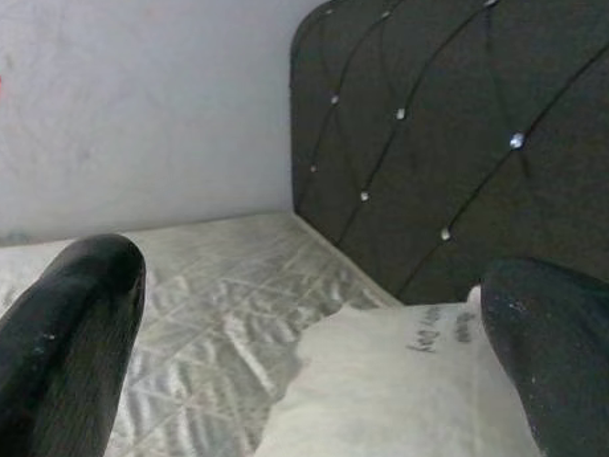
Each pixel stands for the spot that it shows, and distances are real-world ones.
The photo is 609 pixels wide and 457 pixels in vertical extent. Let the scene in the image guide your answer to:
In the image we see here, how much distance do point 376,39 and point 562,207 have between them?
0.499 meters

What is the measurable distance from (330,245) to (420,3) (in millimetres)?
554

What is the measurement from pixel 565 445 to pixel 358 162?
1.016 m

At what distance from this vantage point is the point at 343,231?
1.178 m

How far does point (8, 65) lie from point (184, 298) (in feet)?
2.186

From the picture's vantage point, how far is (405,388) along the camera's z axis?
1.717 feet

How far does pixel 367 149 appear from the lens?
3.404 feet

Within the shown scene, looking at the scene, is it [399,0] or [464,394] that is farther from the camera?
[399,0]

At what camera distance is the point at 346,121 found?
110.0cm

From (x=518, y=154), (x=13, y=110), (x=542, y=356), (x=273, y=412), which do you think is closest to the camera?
(x=542, y=356)

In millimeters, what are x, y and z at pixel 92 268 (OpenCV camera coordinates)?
(-33, 6, 82)

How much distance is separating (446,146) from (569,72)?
225 millimetres

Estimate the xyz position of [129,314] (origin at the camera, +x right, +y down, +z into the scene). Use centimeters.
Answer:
(-3.1, 1.5, 9.2)

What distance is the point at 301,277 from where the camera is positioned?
1.101m

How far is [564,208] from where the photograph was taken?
62.6cm

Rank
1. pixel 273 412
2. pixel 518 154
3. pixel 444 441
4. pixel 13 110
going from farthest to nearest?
1. pixel 13 110
2. pixel 518 154
3. pixel 273 412
4. pixel 444 441

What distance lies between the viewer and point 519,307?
0.093 metres

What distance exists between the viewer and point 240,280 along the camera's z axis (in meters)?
1.090

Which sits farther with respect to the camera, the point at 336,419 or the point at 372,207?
the point at 372,207

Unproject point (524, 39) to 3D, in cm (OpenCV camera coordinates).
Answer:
(27.2, -23.4, 67.5)

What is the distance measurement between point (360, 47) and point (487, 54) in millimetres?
346

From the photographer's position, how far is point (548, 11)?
653mm

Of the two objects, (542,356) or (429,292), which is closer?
(542,356)
